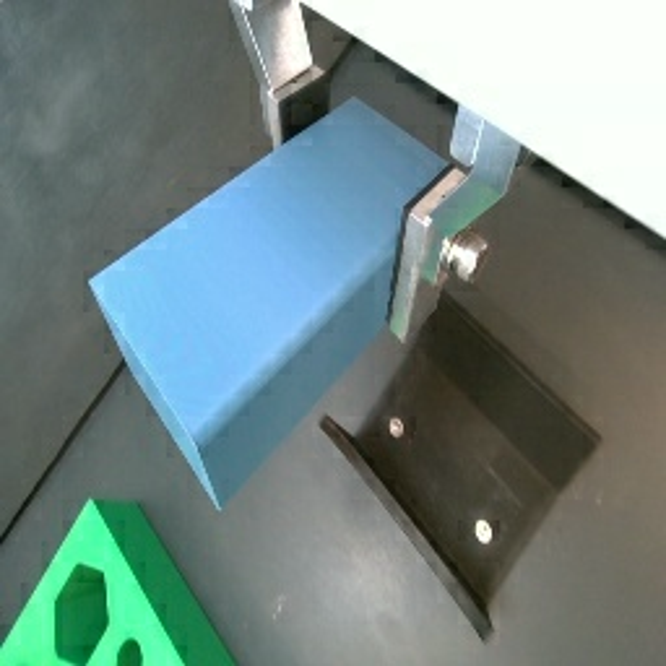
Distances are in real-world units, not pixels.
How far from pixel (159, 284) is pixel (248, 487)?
~0.239 m.

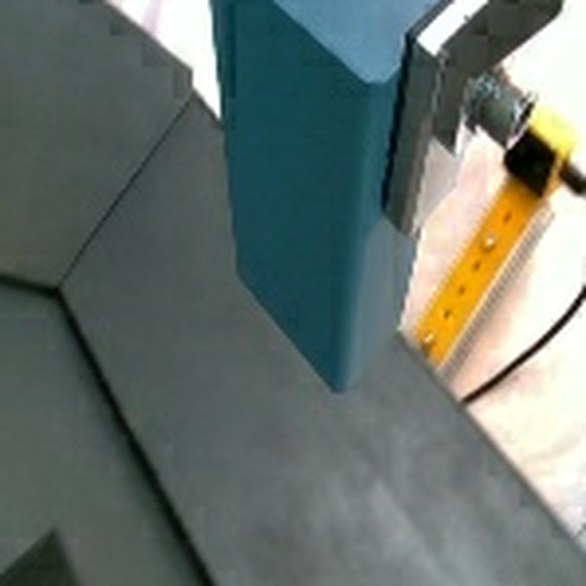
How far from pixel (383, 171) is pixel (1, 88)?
~0.410 m.

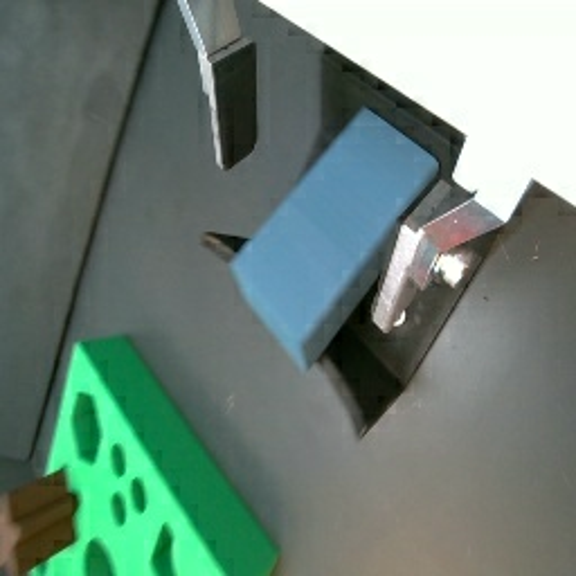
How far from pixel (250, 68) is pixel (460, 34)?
~0.098 m.

